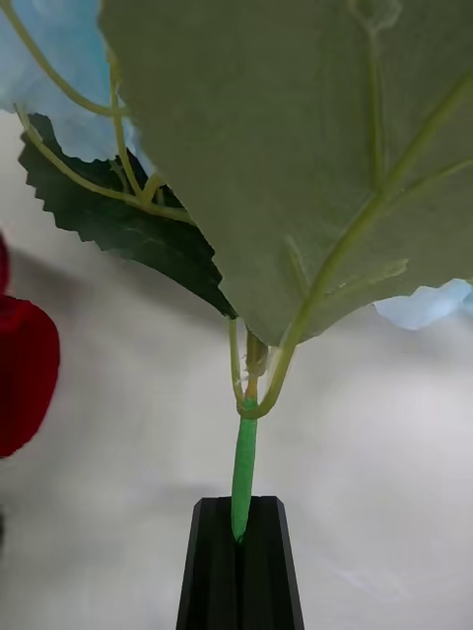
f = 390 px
> How far from the camera would you say the spot at column 416, row 605 is (m)? No need to be exact.
0.12m
> Estimate depth: the spot at column 432, row 553. I need it in m. No need to be exact.
0.12m
> please estimate depth for the spot at column 25, row 612
I need it in m. No need to be exact.
0.11m
> Give the depth of the spot at column 428, row 582 relative to the camera. I need it in m. No need to be exact.
0.12m
